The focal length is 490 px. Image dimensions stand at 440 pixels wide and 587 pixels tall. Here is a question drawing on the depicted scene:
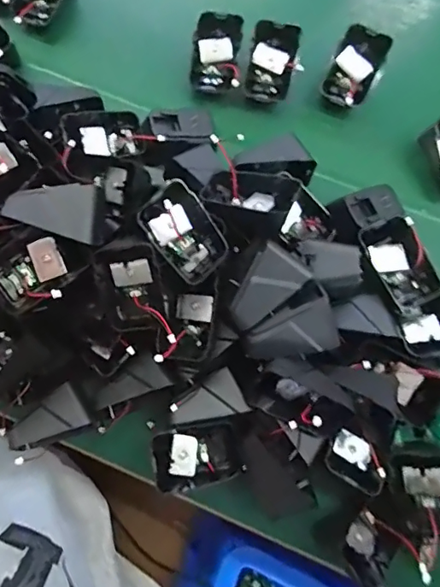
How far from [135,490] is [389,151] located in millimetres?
419

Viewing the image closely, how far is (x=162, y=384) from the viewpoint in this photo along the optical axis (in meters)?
0.369

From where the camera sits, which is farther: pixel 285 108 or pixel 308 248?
pixel 285 108

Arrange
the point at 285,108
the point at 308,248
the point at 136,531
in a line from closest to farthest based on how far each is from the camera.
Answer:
the point at 308,248 < the point at 285,108 < the point at 136,531

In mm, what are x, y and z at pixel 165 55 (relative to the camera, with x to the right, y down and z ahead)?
(-62, -265, 517)

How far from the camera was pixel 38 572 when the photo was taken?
25.6 cm

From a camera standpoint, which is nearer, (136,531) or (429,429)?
(429,429)

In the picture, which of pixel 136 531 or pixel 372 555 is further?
pixel 136 531

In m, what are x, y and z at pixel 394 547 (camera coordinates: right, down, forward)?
(0.124, 0.184, 0.405)

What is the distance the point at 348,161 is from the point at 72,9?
1.005ft

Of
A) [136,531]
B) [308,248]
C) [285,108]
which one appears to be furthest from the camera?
[136,531]

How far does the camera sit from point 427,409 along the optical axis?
404 mm

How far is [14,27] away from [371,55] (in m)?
0.338

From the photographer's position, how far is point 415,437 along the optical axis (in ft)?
1.382

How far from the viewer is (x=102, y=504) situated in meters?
0.458

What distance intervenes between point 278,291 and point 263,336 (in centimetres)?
3.3

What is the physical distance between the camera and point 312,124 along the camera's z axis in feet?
1.543

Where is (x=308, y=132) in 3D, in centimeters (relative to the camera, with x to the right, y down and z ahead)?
(7.9, -15.4, 46.6)

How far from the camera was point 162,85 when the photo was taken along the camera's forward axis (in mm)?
522

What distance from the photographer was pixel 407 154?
48.5 centimetres

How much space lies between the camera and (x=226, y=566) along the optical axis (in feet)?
1.694

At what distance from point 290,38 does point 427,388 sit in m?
0.320

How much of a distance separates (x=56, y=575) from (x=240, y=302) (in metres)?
0.198
